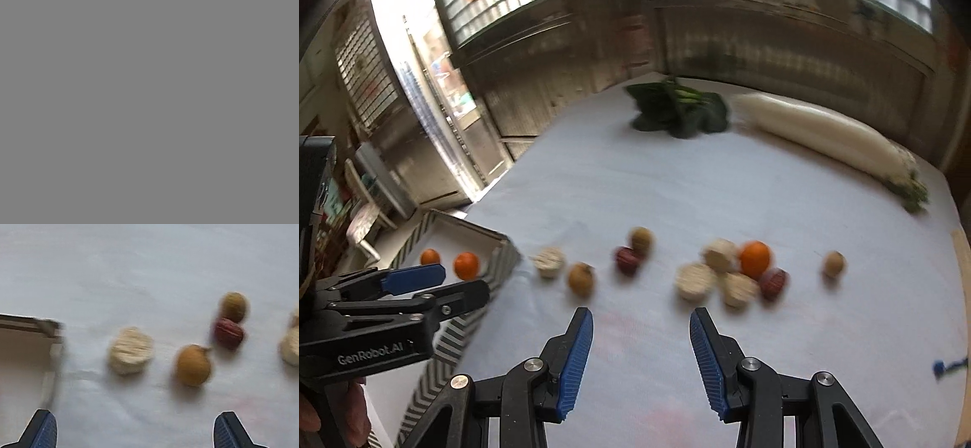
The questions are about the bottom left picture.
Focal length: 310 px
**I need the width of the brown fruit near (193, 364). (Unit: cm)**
2.5 cm

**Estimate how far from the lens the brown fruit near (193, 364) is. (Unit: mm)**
198 mm

